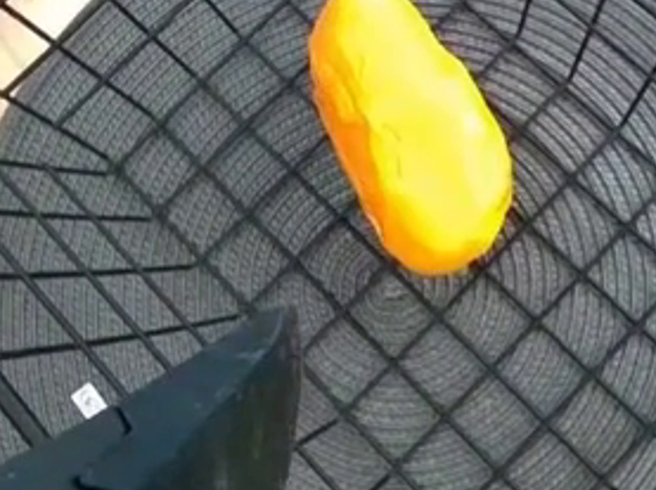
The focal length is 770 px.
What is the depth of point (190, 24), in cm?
33.5
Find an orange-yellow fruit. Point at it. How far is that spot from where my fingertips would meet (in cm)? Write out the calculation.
Where the fingertips would meet: at (511, 336), depth ~ 10.9 cm
Orange-yellow fruit: at (413, 131), depth ~ 26.1 cm
Forward = object depth - fingertip depth = 26.1 - 10.9 = 15.2 cm
Right of the fingertips ~ -1.8 cm
Down from the fingertips ~ -4.4 cm
Distance = sqrt(forward**2 + right**2 + down**2) = sqrt(15.2**2 + (-1.8)**2 + (-4.4)**2) = 15.9 cm
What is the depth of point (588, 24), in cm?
28.7
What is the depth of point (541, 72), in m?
0.319
